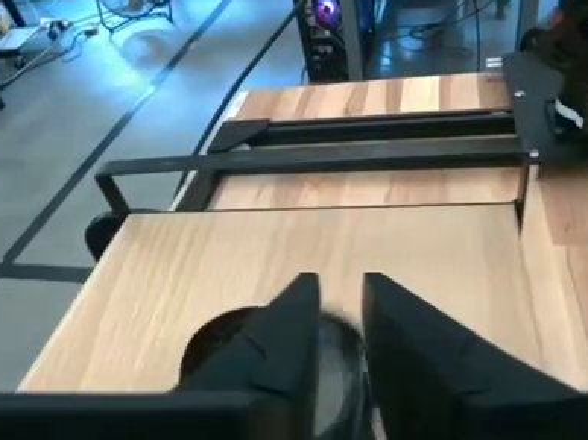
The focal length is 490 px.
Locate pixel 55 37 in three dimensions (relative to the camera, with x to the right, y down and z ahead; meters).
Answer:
(-1.871, -1.438, 3.831)

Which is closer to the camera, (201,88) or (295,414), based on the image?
(295,414)

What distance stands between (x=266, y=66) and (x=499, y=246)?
2.706 m

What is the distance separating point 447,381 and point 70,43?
4.357 metres

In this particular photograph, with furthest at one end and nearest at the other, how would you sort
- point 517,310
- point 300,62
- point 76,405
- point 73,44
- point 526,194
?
point 73,44
point 300,62
point 526,194
point 517,310
point 76,405

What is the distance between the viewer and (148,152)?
7.645 feet

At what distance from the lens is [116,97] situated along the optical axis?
9.434 ft

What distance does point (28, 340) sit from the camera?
5.169ft

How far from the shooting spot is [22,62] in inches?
142.16

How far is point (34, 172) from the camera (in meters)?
2.414

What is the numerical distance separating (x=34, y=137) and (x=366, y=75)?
1873 millimetres

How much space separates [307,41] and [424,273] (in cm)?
224.4

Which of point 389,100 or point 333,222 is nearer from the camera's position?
point 333,222

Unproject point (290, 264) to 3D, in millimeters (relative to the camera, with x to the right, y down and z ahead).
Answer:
(-1, 19, 212)

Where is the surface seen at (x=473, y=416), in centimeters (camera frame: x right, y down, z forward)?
(2.0, 2.2, 5.5)

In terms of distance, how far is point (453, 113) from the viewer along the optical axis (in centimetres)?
49.5

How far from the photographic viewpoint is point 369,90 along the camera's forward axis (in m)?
0.607

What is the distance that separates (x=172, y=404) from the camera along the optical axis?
3.6 cm

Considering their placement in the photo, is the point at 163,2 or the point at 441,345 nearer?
the point at 441,345

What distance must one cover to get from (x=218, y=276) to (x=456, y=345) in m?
0.156

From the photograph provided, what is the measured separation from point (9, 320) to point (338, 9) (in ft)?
5.711

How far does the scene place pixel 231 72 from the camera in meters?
2.799

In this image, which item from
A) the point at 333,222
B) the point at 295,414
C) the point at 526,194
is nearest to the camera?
the point at 295,414
